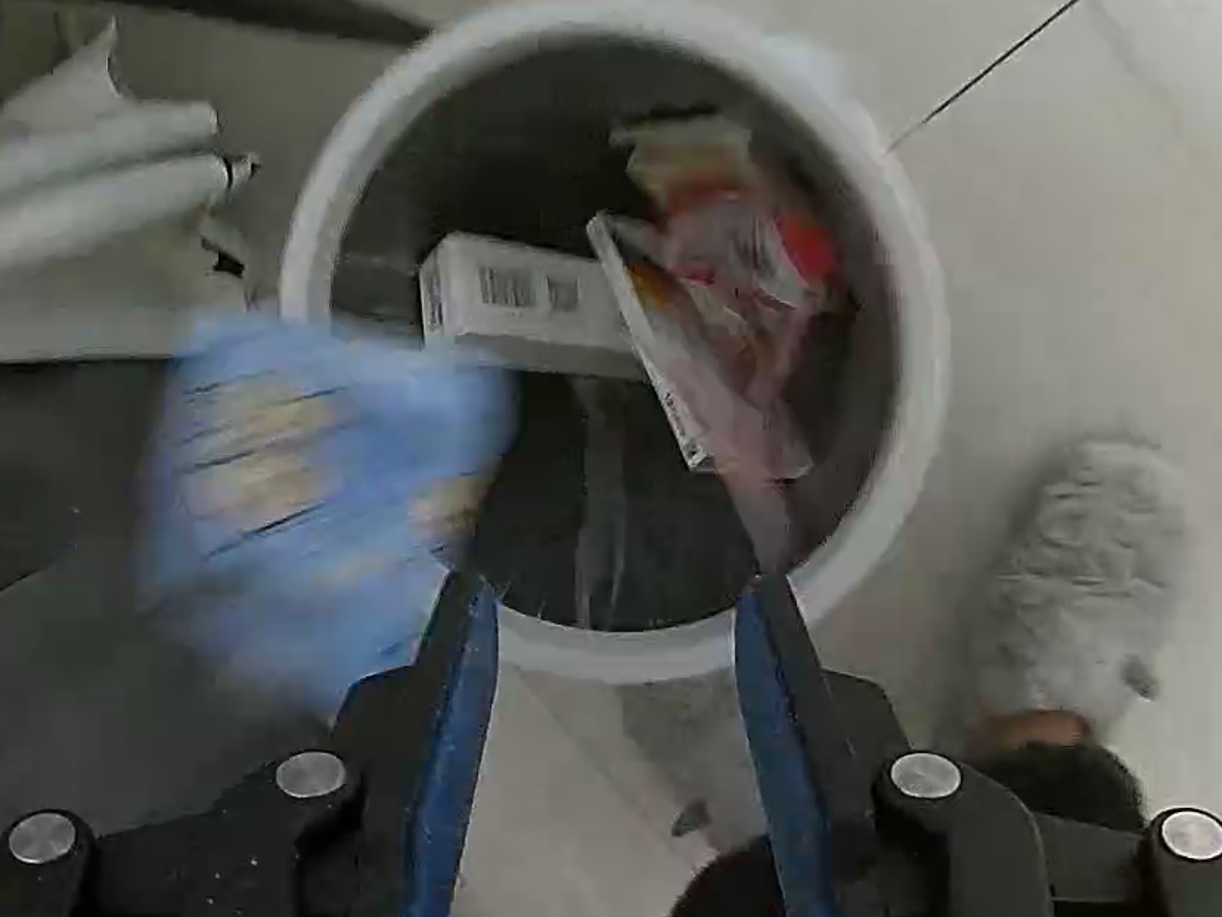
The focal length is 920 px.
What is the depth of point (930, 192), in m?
0.511
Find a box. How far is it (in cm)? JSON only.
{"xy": [533, 309], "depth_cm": 39.4}
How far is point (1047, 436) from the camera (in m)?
0.514
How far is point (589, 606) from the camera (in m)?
0.376
